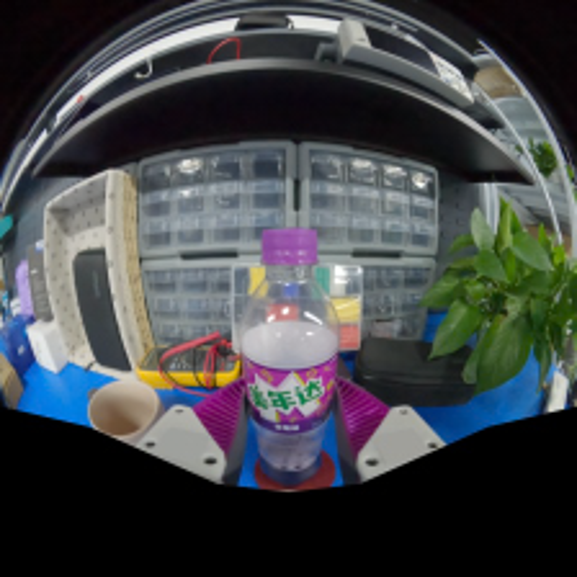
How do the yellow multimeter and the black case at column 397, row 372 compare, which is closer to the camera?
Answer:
black case
